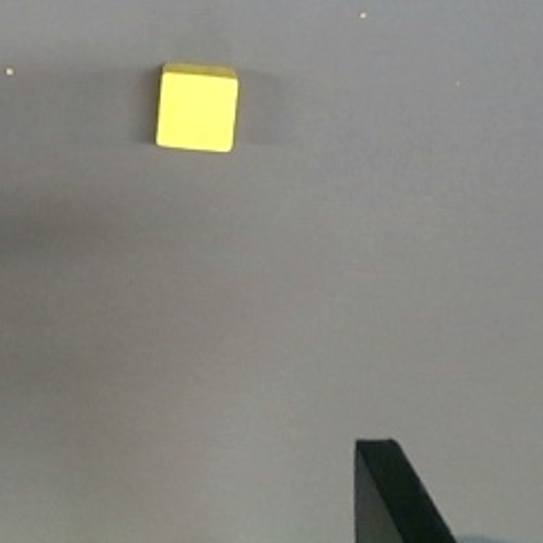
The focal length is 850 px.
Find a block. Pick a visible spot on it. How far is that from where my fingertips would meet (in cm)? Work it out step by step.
Where the fingertips would meet: at (105, 458), depth ≈ 16.4 cm
Block: at (196, 91), depth ≈ 55.0 cm
Forward = object depth - fingertip depth = 55.0 - 16.4 = 38.6 cm
Right of the fingertips ≈ 3.3 cm
Down from the fingertips ≈ -9.7 cm
Total distance = √(forward² + right² + down²) = √(38.6² + 3.3² + (-9.7)²) = 39.9 cm
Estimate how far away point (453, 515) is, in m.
0.677
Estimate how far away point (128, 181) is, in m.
0.617
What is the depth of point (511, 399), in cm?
64.9
